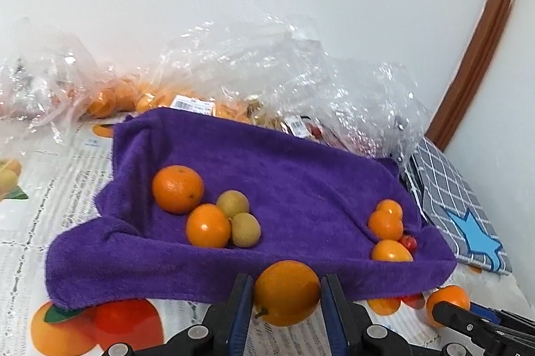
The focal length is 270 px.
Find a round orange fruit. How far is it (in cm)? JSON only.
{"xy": [286, 291], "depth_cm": 11.4}
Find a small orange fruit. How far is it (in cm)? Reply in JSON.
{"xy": [386, 249], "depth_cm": 23.7}
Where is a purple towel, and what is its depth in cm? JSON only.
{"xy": [313, 196], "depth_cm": 30.7}
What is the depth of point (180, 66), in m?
0.32
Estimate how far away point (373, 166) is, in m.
0.39
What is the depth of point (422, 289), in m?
0.24
